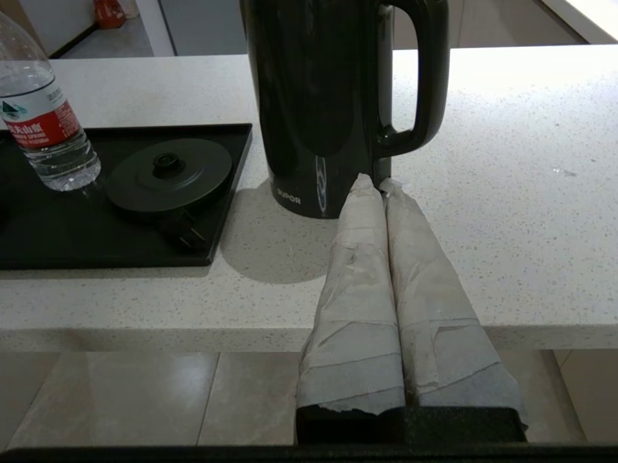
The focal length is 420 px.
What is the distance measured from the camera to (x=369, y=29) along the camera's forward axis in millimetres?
312

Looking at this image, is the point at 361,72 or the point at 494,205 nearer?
the point at 361,72

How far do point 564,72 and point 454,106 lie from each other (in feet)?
0.696

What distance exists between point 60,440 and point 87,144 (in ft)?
3.430

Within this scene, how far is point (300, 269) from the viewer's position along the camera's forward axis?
0.391 m

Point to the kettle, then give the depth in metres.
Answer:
[320, 97], 0.343 metres

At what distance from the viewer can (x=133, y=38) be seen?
355.2cm

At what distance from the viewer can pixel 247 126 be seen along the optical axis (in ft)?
1.840

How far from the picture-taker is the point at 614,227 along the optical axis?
15.02 inches

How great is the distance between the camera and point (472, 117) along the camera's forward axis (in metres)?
0.548

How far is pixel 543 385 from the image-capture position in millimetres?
1147

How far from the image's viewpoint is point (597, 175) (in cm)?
43.7

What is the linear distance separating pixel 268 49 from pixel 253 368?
1118 mm

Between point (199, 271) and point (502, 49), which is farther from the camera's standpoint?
point (502, 49)

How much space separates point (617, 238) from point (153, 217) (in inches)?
18.23

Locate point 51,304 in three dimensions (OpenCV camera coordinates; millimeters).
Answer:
(-230, 66, 393)

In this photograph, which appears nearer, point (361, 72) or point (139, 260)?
point (361, 72)

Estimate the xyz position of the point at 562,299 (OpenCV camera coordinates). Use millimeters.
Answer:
(216, 58, 333)
